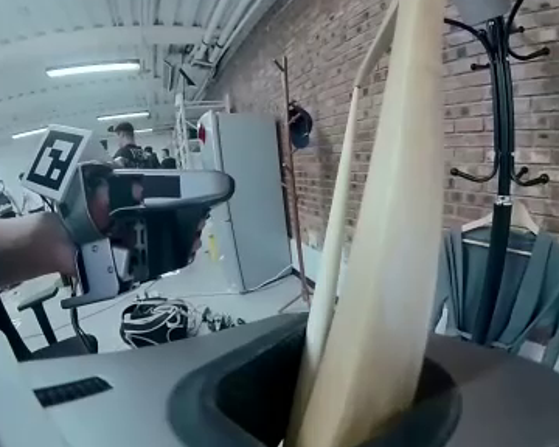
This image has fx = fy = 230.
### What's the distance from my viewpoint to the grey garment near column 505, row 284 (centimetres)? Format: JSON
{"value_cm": 51.9}

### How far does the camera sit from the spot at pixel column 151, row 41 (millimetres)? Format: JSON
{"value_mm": 2198}

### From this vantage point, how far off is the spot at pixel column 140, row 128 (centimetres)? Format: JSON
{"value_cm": 466.2}

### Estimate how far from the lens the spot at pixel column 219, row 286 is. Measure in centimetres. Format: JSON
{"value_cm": 224.9}

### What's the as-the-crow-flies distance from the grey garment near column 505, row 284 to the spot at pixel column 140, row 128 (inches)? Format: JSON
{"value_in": 237.2}

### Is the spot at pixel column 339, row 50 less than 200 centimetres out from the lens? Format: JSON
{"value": true}

